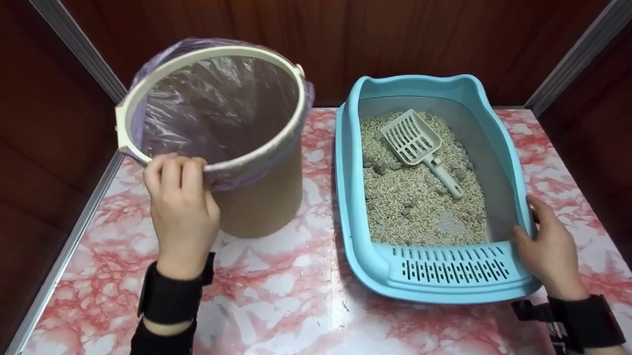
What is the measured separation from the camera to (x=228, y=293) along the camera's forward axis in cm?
49.0

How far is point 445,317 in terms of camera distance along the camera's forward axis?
459 mm

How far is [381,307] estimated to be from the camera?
18.50 inches

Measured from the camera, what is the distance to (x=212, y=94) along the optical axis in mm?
465

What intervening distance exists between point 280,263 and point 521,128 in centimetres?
71.7

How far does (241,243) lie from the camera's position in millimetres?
542

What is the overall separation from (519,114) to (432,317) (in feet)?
2.010

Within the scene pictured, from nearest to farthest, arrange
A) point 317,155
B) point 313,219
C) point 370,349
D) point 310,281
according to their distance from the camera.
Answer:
point 370,349, point 310,281, point 313,219, point 317,155

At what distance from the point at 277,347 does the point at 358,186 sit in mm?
307

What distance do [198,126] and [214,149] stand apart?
0.170ft

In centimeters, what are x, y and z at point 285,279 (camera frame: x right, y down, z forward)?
(-5.0, 19.3, 50.1)

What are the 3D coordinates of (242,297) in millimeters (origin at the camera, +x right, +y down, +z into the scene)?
(-128, 220, 486)

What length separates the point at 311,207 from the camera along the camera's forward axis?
0.582 meters

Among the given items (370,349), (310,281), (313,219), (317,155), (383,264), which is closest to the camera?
(383,264)

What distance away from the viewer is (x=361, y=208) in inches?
17.47

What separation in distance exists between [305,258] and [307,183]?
175 millimetres

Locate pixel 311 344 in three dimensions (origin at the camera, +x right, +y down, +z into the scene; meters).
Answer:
(0.001, 0.280, 0.443)

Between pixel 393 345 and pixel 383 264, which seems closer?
pixel 383 264

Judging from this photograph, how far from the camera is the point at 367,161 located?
1.983 feet

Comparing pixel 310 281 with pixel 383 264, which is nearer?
pixel 383 264

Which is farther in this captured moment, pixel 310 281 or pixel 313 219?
pixel 313 219

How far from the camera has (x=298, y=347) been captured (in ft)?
1.444

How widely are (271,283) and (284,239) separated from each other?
0.089 meters
